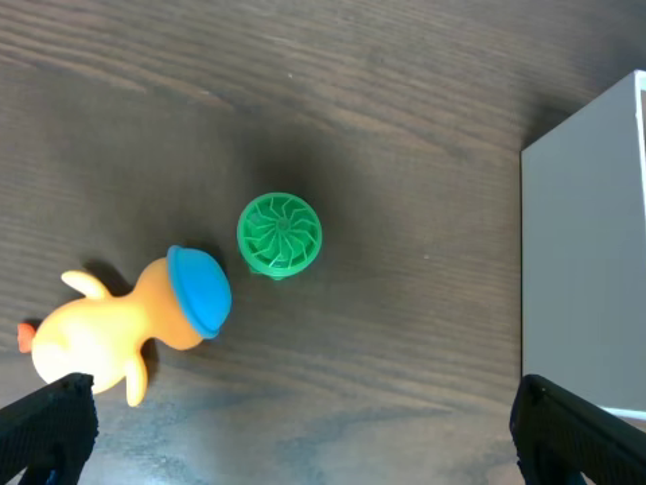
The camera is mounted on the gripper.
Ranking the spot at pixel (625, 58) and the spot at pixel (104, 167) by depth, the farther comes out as the spot at pixel (625, 58).
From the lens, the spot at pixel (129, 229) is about 26.8cm away.
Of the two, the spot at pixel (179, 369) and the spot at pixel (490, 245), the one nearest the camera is the spot at pixel (179, 369).
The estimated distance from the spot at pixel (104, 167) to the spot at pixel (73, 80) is 6.9cm.
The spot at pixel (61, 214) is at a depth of 26.1cm.
